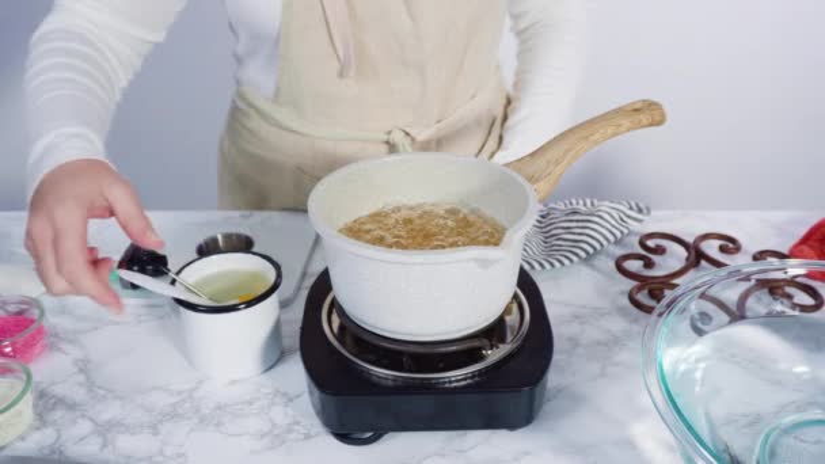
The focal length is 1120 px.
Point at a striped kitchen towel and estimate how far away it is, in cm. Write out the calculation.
Position in the image: (578, 229)
Opposite edges: (521, 257), (646, 206)
Apparent span = sqrt((646 - 521)**2 + (257 - 206)**2) = 135 px
True span ~ 12.9 cm
Depth = focal length * true span / apparent span = 1120 * 12.9 / 135 = 107.0 cm
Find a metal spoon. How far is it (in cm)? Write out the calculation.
Position in the image: (163, 288)
Opposite edges: (118, 272), (216, 305)
Apparent span = sqrt((216 - 118)**2 + (305 - 272)**2) = 103 px
True span ~ 8.1 cm
Depth = focal length * true span / apparent span = 1120 * 8.1 / 103 = 88.1 cm
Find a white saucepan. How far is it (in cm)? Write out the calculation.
Position in the image: (447, 272)
Opposite edges: (335, 293), (661, 109)
Apparent span = sqrt((661 - 335)**2 + (293 - 109)**2) = 374 px
True span ~ 27.9 cm
Depth = focal length * true span / apparent span = 1120 * 27.9 / 374 = 83.6 cm
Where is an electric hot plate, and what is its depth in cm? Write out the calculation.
Position in the image: (425, 371)
Opposite edges: (308, 376), (547, 368)
Apparent span = sqrt((547 - 308)**2 + (376 - 368)**2) = 239 px
True span ~ 17.9 cm
Depth = focal length * true span / apparent span = 1120 * 17.9 / 239 = 83.9 cm
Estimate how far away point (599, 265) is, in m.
1.046
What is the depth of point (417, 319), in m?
0.817
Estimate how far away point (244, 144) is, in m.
1.228
